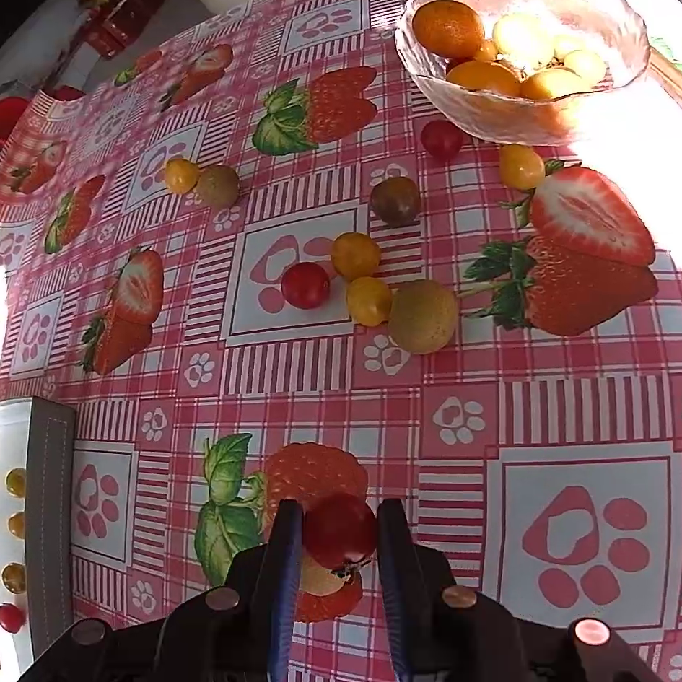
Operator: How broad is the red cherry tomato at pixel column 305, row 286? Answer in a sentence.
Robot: It's about 2.2 centimetres across.
